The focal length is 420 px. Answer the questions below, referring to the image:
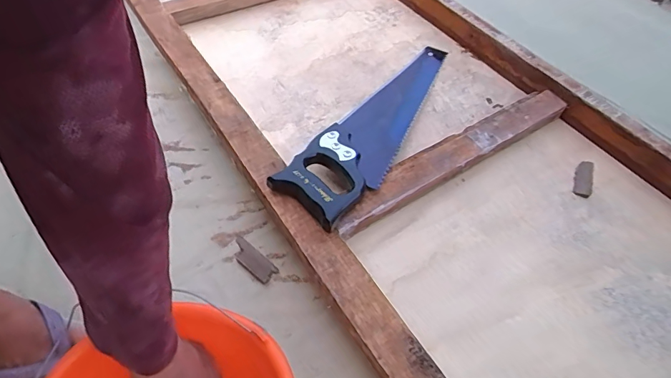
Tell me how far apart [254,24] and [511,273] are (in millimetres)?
723

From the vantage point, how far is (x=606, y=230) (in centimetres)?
64.8

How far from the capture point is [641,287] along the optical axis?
58.9 cm

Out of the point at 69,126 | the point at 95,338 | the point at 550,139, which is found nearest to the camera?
the point at 69,126

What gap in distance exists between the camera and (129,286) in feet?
1.003

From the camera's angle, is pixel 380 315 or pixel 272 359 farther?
pixel 380 315

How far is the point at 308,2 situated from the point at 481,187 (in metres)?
0.612

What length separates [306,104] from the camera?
0.788 m

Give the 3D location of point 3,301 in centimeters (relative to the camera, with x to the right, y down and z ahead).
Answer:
(-40.8, 13.7, 51.8)

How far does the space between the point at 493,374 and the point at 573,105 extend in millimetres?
515

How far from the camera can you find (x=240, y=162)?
653 millimetres

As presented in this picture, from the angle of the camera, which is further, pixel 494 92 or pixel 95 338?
pixel 494 92

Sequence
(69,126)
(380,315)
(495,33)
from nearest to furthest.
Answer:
1. (69,126)
2. (380,315)
3. (495,33)

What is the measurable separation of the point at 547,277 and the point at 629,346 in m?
0.124

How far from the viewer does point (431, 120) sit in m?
0.775

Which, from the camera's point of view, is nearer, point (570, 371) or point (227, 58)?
point (570, 371)

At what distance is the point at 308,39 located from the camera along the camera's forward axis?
3.036ft

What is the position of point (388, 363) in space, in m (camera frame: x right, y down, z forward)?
(0.060, 0.197, 0.476)

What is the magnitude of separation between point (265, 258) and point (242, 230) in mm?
65

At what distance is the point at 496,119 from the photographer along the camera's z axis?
0.729 m

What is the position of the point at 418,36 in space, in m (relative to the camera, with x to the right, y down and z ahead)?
(0.184, -0.335, 0.930)

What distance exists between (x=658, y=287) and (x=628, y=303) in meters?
0.053

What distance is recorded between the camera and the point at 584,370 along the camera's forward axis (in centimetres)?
52.7
